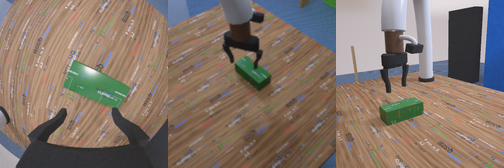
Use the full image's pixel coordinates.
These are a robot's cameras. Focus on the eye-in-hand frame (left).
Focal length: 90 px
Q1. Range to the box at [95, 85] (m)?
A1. 0.163 m.

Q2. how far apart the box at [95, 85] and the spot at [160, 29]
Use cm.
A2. 27.5 cm.

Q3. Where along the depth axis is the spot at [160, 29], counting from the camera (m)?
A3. 0.150 m.

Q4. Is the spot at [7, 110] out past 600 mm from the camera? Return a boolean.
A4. False

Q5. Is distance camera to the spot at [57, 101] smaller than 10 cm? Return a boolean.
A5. False

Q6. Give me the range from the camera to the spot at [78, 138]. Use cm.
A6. 25.7 cm.

